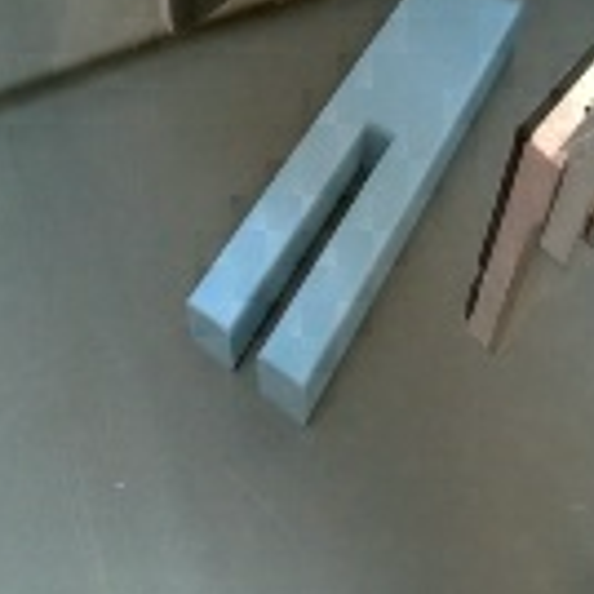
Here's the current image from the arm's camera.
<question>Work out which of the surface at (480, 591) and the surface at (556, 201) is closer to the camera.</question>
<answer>It's the surface at (556, 201).</answer>
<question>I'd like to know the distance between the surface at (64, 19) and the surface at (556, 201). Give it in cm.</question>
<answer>Just about 20.4 cm.</answer>
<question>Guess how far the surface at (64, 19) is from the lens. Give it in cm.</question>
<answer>It's about 25.3 cm away.</answer>
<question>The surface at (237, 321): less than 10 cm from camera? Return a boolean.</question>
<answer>false</answer>
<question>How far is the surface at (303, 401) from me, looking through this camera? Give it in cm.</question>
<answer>Maybe 18.4 cm.</answer>
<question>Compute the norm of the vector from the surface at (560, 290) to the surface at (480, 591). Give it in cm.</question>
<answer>They're about 7.8 cm apart.</answer>
